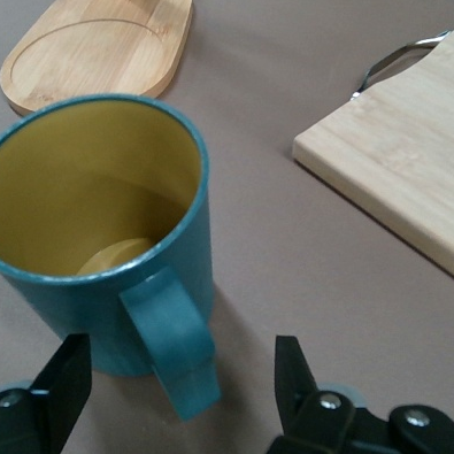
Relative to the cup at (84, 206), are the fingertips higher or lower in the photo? Lower.
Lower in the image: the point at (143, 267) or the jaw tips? The jaw tips.
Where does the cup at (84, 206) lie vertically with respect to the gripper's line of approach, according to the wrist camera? Up 56 mm.
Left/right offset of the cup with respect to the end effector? Left 50 mm.
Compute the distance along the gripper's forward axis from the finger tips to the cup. 54 mm.
